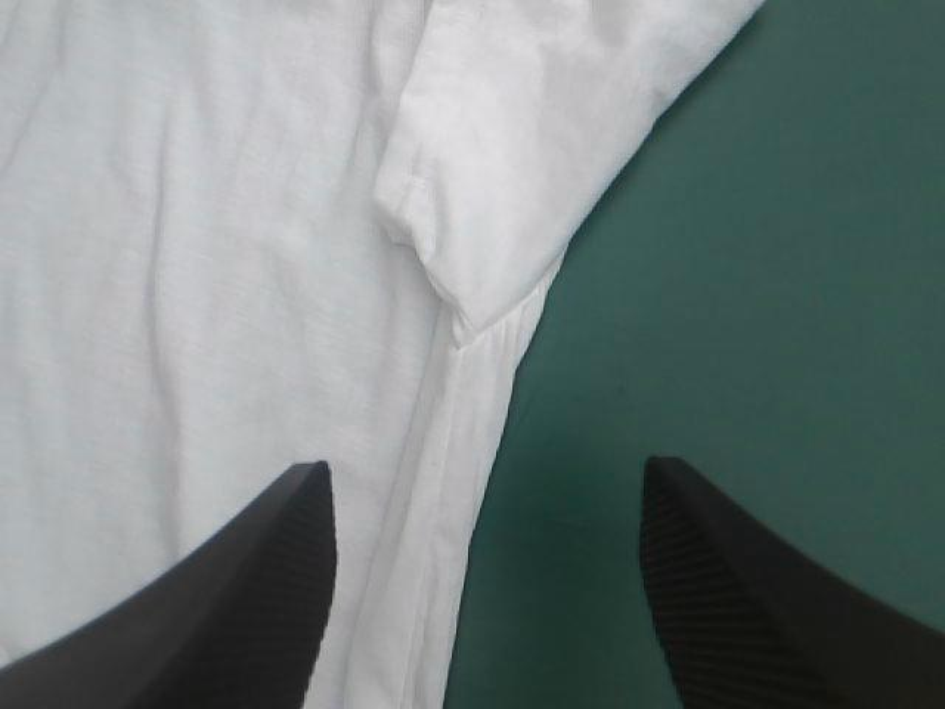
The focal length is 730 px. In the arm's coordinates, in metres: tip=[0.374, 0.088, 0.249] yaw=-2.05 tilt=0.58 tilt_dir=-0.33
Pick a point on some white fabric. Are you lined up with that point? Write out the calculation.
White fabric: at (290, 217)
Spot straight below the gripper: (511, 491)
Error right in the picture ≈ -0.096 m
Error up in the picture ≈ 0.113 m
Picture right, in the arm's axes = (cos(yaw), sin(yaw)) = (cos(-2.05), sin(-2.05)) = (-0.461, -0.887)
Picture up, in the arm's axes = (-sin(yaw), cos(yaw)) = (0.887, -0.461)
Move = error right × picture right + error up × picture up = -0.096 × (-0.461, -0.887) + 0.113 × (0.887, -0.461) = (0.144, 0.033) m
New position = tip + move = (0.374, 0.088) + (0.144, 0.033) = (0.518, 0.121) m
Distance to move = √(0.144² + 0.033²) = 0.148 m
Lined up (within 0.02 m)? 0.148 ≥ 0.02, so no
